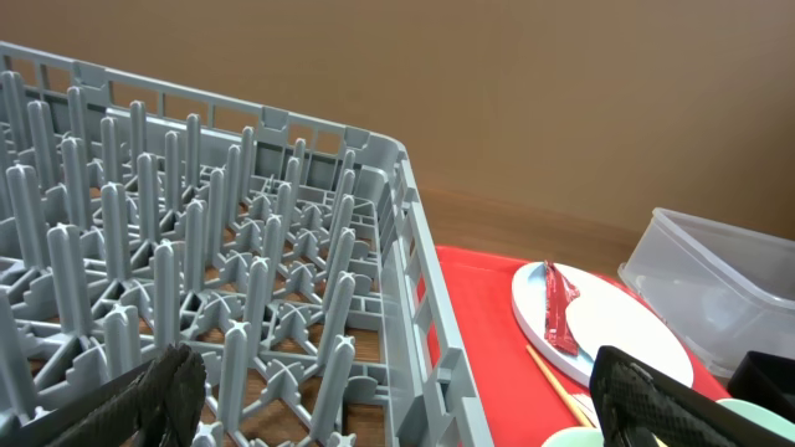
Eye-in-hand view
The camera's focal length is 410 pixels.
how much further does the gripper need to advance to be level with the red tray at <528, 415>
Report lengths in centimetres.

14.3 centimetres in the pointing direction.

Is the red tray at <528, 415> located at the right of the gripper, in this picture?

Yes

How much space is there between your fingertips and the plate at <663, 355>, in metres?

0.421 metres.

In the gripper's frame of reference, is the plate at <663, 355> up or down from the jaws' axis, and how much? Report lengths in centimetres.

The gripper should go 22.4 centimetres down.

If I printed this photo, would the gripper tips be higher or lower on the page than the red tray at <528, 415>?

In the photo, the gripper tips appear higher than the red tray at <528, 415>.

